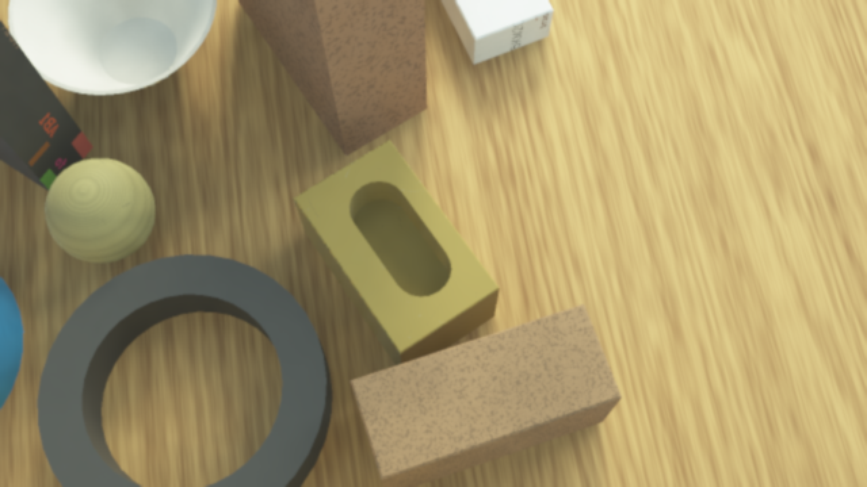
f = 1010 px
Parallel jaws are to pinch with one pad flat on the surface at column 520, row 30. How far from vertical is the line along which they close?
89 deg
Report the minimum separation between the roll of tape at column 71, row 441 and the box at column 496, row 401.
1 centimetre
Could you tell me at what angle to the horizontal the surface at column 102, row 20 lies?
57 deg
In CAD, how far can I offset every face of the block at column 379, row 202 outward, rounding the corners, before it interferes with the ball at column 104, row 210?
6 centimetres
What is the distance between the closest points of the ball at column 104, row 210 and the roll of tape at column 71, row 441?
1 centimetre
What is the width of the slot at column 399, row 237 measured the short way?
2 centimetres
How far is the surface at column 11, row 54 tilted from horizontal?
90 deg
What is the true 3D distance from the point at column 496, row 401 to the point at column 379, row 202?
10 centimetres
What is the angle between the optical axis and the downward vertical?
21 deg
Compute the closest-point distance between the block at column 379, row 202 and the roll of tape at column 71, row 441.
2 centimetres
